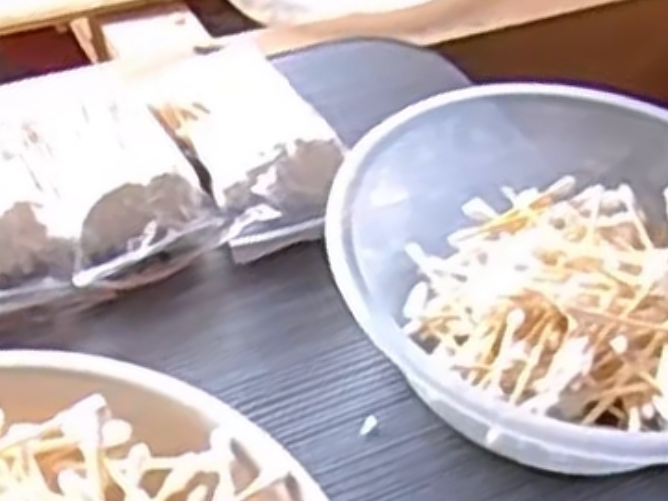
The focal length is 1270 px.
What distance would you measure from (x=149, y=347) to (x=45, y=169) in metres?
0.080

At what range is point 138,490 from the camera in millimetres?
341

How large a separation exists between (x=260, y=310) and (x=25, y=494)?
0.574 ft

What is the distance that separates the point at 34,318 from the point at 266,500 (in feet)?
0.480

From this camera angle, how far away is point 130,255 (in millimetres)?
461

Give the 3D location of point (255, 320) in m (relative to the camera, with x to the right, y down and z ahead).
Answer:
(-0.030, 0.026, 0.482)

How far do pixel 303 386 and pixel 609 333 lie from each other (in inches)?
4.30

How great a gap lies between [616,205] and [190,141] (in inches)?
6.67

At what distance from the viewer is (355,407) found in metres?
0.455

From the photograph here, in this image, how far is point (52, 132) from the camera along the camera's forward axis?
0.496 m

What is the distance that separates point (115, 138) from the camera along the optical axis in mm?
495

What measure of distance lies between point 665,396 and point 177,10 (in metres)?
0.365

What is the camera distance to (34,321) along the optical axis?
459mm

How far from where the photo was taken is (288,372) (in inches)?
18.39

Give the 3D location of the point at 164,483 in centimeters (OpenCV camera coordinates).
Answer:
(-4.7, 6.3, 34.8)

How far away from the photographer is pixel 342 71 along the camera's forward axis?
60.7 cm

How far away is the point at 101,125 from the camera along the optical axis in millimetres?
502

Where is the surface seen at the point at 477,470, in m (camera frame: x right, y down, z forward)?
(0.047, 0.073, 0.434)
